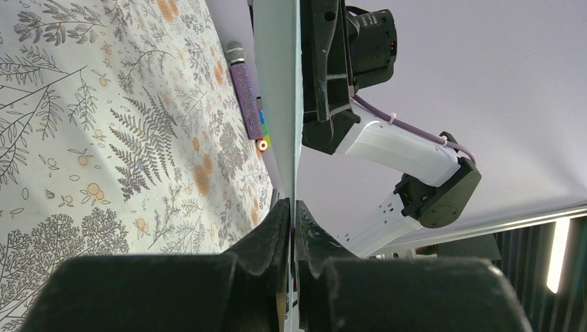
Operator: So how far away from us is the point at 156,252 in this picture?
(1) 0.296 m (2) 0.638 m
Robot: 1
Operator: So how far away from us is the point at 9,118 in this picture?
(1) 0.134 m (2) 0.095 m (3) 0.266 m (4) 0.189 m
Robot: 4
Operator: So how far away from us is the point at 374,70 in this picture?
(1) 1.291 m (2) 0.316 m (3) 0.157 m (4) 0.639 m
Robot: 2
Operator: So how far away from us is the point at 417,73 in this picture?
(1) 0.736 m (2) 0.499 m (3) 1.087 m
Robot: 1
